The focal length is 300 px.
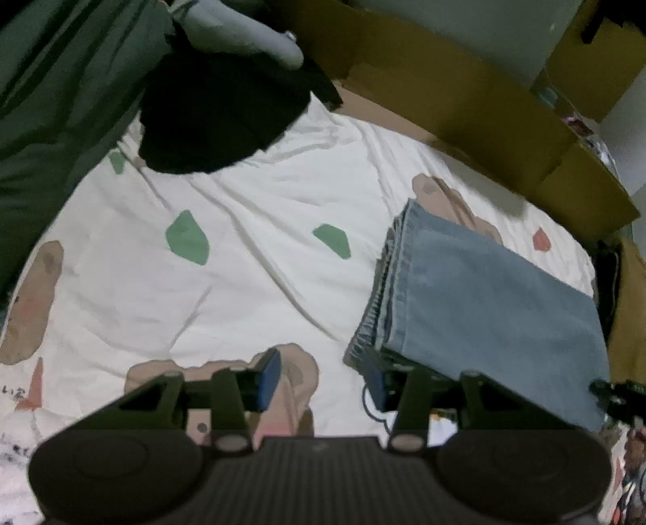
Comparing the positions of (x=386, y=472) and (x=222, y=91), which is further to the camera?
(x=222, y=91)

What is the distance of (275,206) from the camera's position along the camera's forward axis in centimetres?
40.1

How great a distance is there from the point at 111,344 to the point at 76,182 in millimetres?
273

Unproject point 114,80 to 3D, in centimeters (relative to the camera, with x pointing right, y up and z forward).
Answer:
(-30.4, 31.1, 29.8)

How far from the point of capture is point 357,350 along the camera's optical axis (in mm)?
335

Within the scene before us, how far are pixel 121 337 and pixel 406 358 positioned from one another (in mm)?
320

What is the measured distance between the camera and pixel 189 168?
0.395m

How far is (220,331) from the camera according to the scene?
1.081 feet

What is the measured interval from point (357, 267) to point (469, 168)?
1.218ft

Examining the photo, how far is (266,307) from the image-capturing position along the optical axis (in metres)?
0.350

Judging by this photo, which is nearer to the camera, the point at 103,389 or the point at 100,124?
the point at 103,389

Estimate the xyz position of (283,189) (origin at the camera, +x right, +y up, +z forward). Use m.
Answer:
(-0.047, 0.138, 0.414)

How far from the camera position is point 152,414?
0.069 m

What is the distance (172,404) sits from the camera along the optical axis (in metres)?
0.075

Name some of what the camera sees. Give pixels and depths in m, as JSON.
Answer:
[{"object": "white printed bedsheet", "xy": [263, 194], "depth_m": 0.404}, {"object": "black garment", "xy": [218, 117], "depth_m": 0.384}]

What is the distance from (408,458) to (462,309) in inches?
12.84

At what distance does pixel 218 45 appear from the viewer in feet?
1.173
